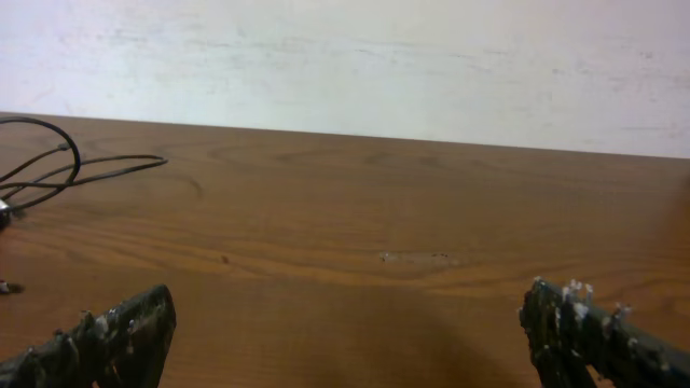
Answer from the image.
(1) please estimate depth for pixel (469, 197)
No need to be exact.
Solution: 45 centimetres
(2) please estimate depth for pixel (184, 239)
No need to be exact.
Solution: 37 centimetres
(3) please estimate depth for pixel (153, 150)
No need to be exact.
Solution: 53 centimetres
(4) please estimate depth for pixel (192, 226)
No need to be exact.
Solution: 38 centimetres
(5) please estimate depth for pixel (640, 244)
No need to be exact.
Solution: 39 centimetres
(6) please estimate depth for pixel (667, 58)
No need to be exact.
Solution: 50 centimetres
